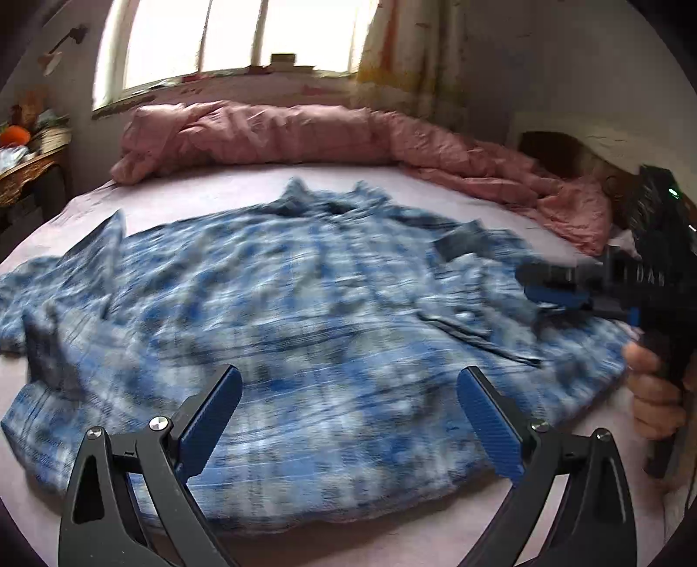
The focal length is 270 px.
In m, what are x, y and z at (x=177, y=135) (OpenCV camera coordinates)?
(-0.471, -0.434, 0.542)

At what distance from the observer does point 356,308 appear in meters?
0.221

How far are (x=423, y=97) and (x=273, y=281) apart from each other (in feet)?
3.458

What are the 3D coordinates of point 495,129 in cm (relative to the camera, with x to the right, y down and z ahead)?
(82.2, -90.2, 112.0)

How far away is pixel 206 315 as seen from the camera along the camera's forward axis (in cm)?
19.0

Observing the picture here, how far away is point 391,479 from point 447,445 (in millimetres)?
34

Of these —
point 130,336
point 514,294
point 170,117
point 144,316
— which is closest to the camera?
point 130,336

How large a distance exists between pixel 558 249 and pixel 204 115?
103.4 centimetres

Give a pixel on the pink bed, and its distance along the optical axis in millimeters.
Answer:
[244, 183], 524 millimeters

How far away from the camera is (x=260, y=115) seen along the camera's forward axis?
66.0cm

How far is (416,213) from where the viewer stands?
16.24 inches

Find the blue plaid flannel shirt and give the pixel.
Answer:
(279, 322)

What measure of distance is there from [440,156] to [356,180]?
317mm

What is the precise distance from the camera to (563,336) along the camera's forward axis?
8.51 inches

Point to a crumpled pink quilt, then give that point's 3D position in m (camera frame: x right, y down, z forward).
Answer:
(304, 135), at (-0.126, -0.466, 0.696)

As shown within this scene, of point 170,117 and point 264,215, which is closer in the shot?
point 264,215

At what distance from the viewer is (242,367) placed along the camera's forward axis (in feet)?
0.481

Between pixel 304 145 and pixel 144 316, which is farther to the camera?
pixel 304 145

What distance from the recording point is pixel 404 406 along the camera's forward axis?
125mm

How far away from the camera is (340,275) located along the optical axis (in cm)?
26.3
